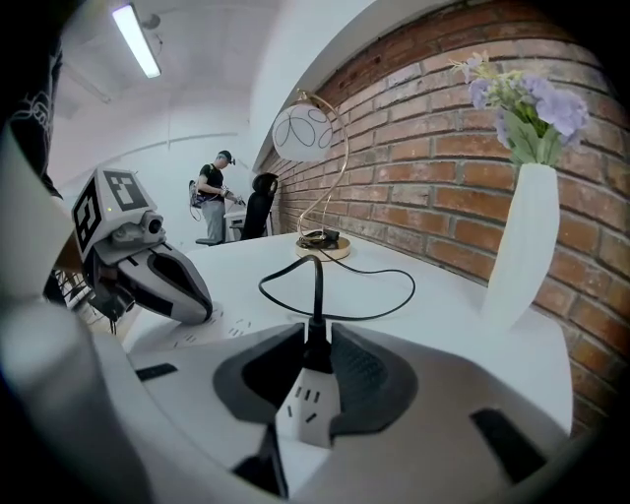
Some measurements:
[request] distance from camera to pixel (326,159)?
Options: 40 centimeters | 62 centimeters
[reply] 62 centimeters
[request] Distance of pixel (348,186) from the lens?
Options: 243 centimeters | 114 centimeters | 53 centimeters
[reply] 53 centimeters
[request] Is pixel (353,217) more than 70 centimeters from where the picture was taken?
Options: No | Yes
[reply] No
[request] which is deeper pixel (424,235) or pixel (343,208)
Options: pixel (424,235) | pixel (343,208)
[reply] pixel (343,208)
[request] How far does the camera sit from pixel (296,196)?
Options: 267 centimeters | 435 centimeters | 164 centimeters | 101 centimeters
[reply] 101 centimeters
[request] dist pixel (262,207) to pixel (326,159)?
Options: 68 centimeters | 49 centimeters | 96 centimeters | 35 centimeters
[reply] 68 centimeters
